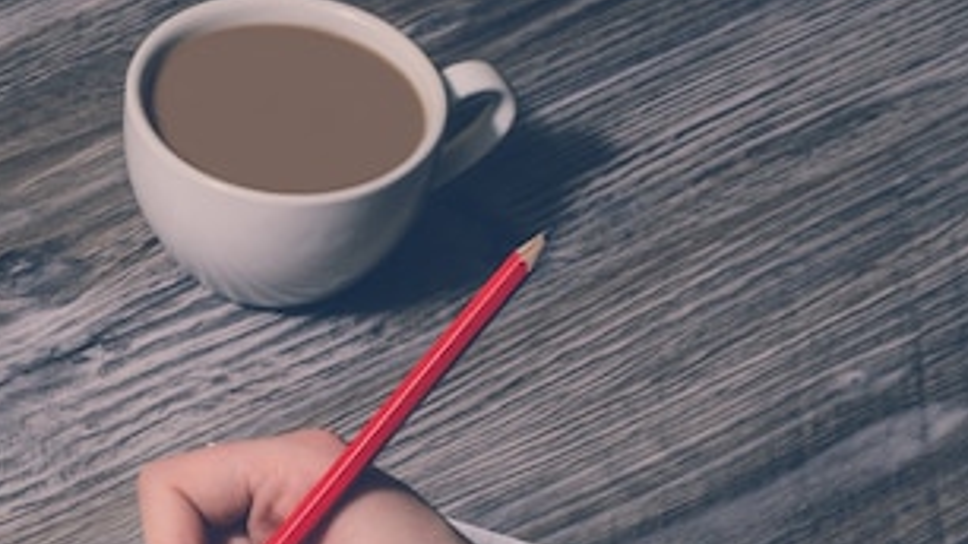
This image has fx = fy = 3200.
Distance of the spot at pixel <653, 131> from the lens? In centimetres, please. Somewhere near 97.1 cm.
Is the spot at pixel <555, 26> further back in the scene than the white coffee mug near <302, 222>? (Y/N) Y
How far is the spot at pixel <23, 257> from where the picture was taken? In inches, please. It's 36.5 in away.
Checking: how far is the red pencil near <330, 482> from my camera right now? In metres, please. Maybe 0.804 m.
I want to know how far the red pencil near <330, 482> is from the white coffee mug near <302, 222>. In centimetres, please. roughly 9.3 cm
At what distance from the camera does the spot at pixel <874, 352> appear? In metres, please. It's roughly 0.923 m from the lens.
